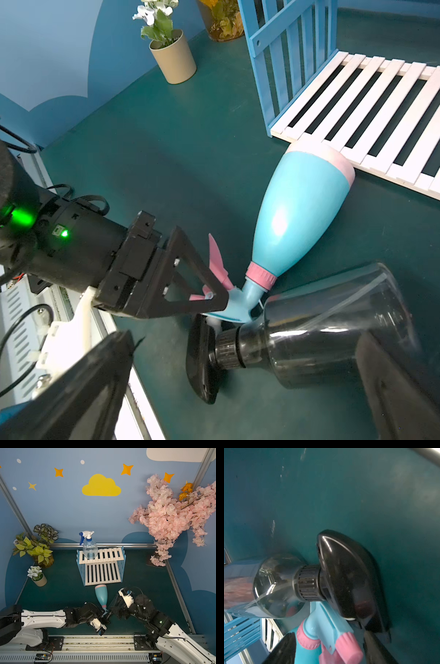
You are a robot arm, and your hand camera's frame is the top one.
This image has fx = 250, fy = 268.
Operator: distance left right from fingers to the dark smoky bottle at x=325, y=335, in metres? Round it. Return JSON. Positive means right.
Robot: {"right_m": 0.06}
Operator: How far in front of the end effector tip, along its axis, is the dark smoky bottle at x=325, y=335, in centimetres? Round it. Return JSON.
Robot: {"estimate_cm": 6}
